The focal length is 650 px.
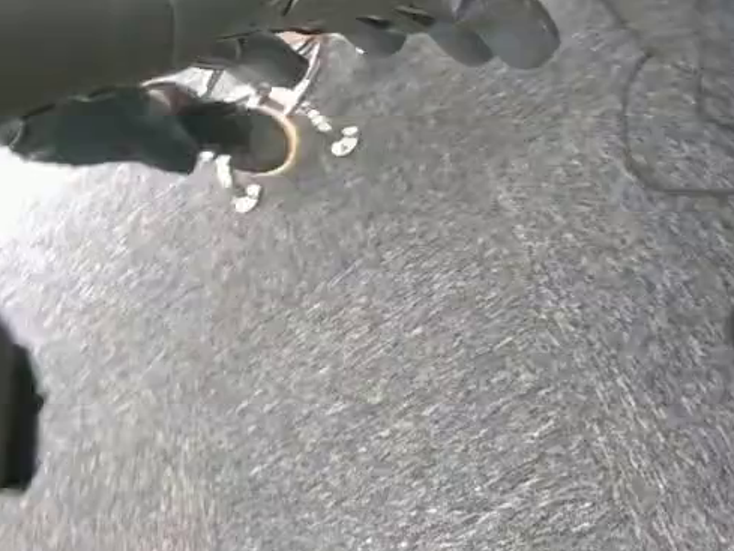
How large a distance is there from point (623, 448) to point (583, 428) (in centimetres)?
4.4

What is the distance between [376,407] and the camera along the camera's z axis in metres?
0.797

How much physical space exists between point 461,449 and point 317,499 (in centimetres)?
20.6

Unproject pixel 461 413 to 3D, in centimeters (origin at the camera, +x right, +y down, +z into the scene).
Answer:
(10.7, 15.5, 72.0)

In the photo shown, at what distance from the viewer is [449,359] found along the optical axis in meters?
0.757

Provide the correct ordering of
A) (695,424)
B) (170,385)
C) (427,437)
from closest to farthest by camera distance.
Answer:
(695,424) < (427,437) < (170,385)

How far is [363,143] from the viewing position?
1011mm

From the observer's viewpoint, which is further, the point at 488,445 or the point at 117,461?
the point at 117,461

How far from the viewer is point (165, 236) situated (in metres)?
1.249

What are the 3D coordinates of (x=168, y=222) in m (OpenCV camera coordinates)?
(-0.381, -0.102, 1.264)

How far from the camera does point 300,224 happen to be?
1.023 m

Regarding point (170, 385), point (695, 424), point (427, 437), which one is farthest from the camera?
point (170, 385)

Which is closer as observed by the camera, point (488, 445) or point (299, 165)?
point (488, 445)

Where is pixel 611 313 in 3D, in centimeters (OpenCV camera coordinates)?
(25.6, 3.9, 65.9)

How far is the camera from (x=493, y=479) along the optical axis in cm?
66.8

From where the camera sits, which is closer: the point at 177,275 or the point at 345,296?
the point at 345,296

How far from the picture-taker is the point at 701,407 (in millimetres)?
571

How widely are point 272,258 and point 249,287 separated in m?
0.059

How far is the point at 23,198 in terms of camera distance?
5.706 ft

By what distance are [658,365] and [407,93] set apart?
577mm

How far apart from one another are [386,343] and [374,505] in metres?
0.196

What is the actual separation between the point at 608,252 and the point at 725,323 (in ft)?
0.471

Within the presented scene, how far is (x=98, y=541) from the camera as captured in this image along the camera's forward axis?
102.2 cm
